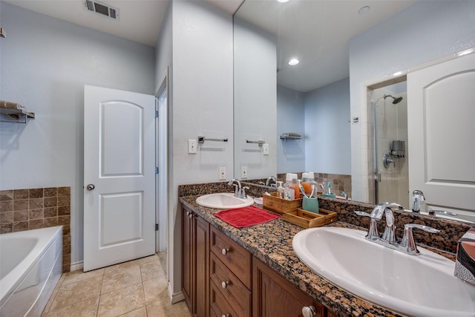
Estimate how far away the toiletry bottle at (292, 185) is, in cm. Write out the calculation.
Edges: (292, 173), (292, 199)
Real size: about 16.8 cm
Apparent size = 199 - 173 = 26 px
Focal length: about 190 px
Depth = focal length * real size / apparent size = 190 * 16.8 / 26 = 122.8 cm
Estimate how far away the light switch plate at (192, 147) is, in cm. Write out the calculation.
Edges: (192, 139), (192, 154)
Real size: about 12.8 cm
Apparent size = 154 - 139 = 15 px
Depth = focal length * real size / apparent size = 190 * 12.8 / 15 = 162.1 cm
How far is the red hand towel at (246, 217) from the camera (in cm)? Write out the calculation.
Edges: (213, 213), (279, 217)
Real size: about 39.1 cm
Apparent size = sqrt((279 - 213)^2 + (217 - 213)^2) = 66 px
Depth = focal length * real size / apparent size = 190 * 39.1 / 66 = 112.6 cm
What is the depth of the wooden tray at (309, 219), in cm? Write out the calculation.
Edges: (281, 218), (337, 218)
Real size: about 29.4 cm
Apparent size = 337 - 281 = 56 px
Depth = focal length * real size / apparent size = 190 * 29.4 / 56 = 99.8 cm
